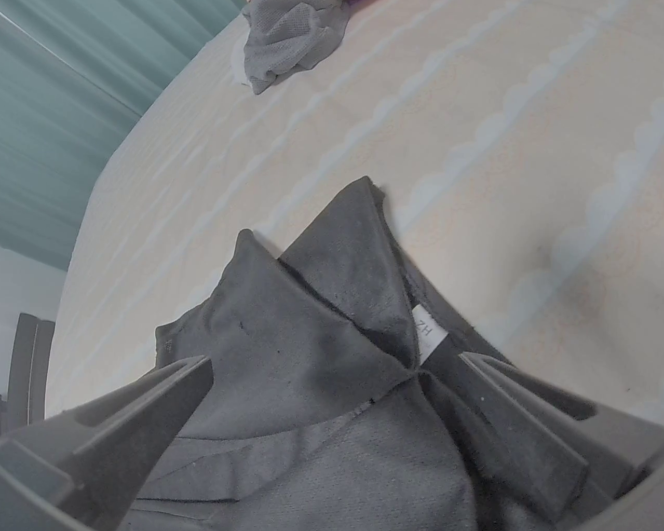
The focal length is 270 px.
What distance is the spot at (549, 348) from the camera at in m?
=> 0.094
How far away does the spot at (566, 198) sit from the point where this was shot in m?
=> 0.103
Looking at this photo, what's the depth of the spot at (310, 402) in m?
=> 0.130
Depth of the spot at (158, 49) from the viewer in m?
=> 0.919
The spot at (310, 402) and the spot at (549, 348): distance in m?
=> 0.112
